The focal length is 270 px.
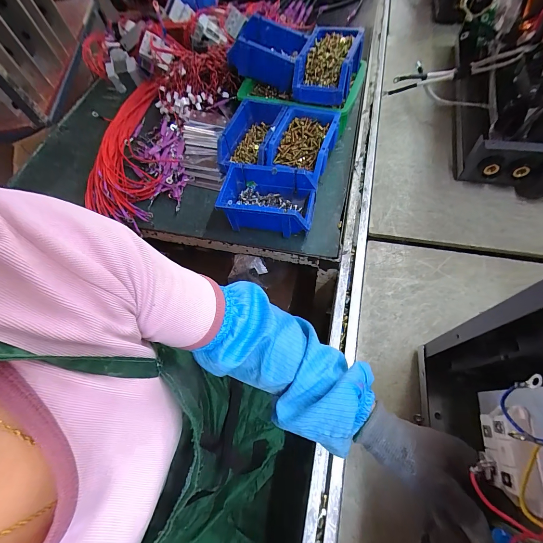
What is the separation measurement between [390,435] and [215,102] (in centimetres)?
69.6

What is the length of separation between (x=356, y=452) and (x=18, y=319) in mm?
396

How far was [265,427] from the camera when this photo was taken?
51.1 cm

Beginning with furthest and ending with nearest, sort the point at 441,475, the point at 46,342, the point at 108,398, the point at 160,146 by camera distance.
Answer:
the point at 160,146 > the point at 441,475 > the point at 108,398 > the point at 46,342

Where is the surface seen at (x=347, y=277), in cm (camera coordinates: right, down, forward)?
(13.5, 1.2, 48.1)

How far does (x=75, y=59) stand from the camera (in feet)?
4.490

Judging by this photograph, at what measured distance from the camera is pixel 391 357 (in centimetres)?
41.3

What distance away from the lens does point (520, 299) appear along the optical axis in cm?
20.9

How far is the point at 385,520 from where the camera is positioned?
329mm

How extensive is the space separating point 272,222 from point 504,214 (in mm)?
430

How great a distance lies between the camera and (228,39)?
27.29 inches

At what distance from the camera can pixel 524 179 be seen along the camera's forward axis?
0.488 metres

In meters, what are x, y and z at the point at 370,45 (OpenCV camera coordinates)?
(0.327, -0.745, 0.895)

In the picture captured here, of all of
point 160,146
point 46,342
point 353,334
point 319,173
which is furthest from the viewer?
point 160,146

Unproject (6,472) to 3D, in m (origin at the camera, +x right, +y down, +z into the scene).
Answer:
(-0.145, 0.110, 0.148)

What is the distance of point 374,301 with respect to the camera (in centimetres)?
45.3

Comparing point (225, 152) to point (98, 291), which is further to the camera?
point (225, 152)

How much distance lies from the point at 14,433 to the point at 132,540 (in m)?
0.137

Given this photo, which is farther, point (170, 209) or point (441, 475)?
point (170, 209)

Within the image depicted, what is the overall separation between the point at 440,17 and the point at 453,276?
866 mm

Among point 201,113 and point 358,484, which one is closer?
point 358,484

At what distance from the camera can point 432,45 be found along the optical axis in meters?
0.778

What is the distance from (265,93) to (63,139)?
519mm
